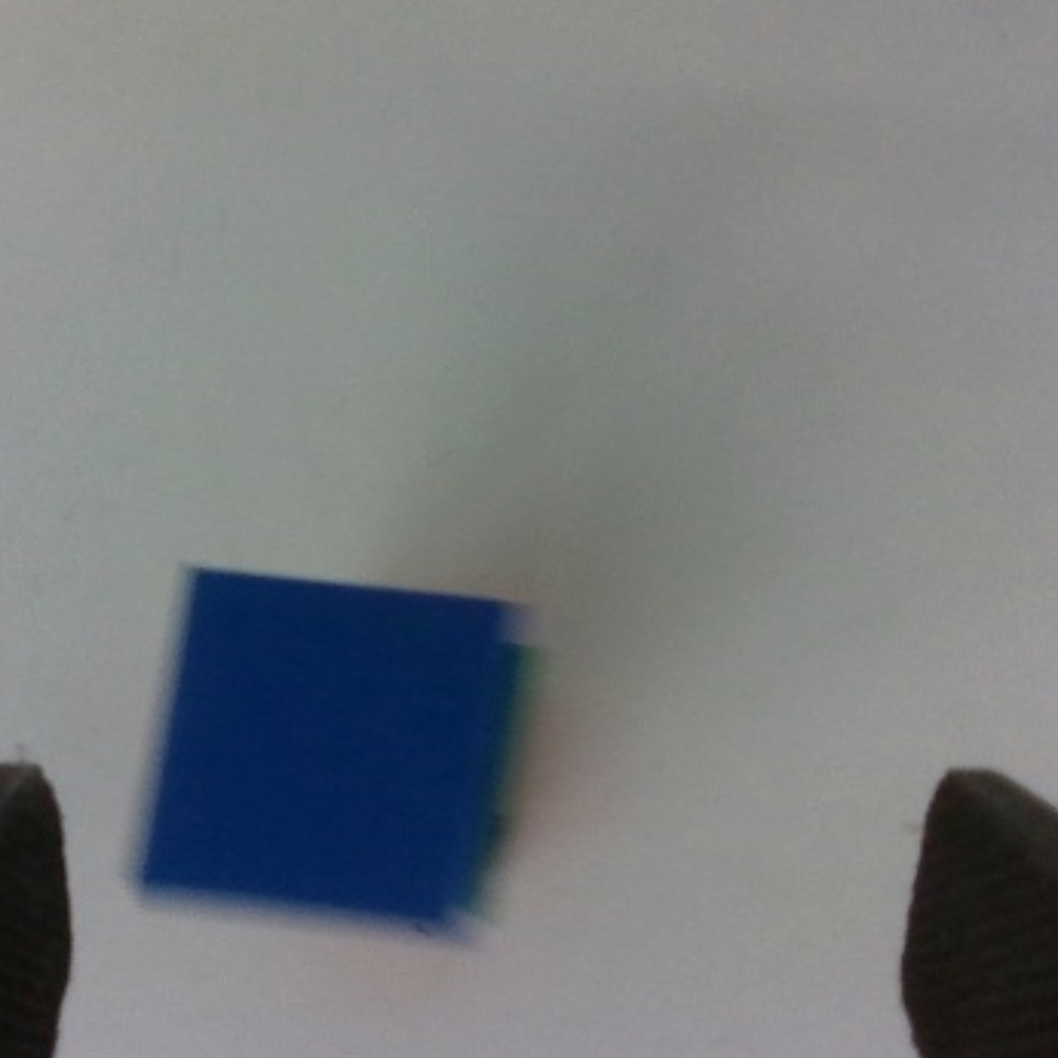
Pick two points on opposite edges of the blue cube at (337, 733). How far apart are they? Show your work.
True size: about 5.1 cm
Opposite edges: (311, 912), (359, 587)
Size in pixels = sqrt((359 - 311)^2 + (912 - 587)^2) = 329 px
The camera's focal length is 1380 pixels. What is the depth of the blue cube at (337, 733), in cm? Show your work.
Distance = focal length * true size / size in pixels = 1380 * 5.1 / 329 = 21.4 cm
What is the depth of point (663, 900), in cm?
34.2
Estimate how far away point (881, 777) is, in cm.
34.6
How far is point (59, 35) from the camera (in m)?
0.395
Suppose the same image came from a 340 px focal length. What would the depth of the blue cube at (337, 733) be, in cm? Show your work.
Distance = focal length * true size / size in pixels = 340 * 5.1 / 329 = 5.3 cm
